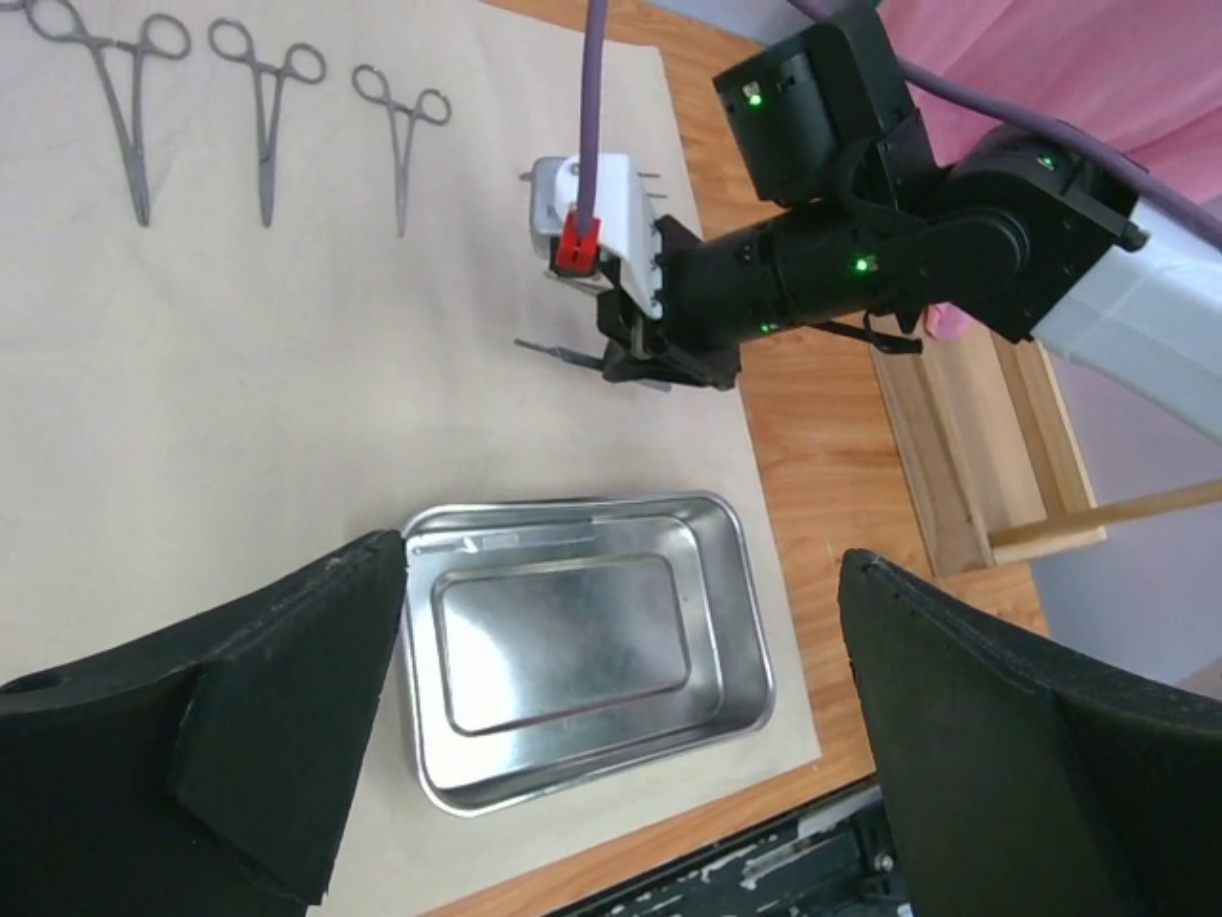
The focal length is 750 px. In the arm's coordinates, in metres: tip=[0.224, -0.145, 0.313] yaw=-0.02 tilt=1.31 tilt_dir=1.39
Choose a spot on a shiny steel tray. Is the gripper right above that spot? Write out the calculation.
Shiny steel tray: pixel (583, 639)
Spot straight below the gripper: (323, 682)
Gap right in the image: about 0.151 m
Gap up in the image: about 0.039 m
Image right, in the arm's axes = (cos(yaw), sin(yaw)) = (cos(-0.02), sin(-0.02)) = (1.000, -0.020)
Image up, in the arm's axes = (-sin(yaw), cos(yaw)) = (0.020, 1.000)
Move = gap right * image right + gap up * image up = 0.151 * (1.000, -0.020) + 0.039 * (0.020, 1.000) = (0.152, 0.036) m
Goal = tip + move = (0.224, -0.145) + (0.152, 0.036) = (0.376, -0.109) m
Length of the move = sqrt(0.152^2 + 0.036^2) = 0.156 m
Lined up (within 0.02 m)? 0.156 >= 0.02, so no
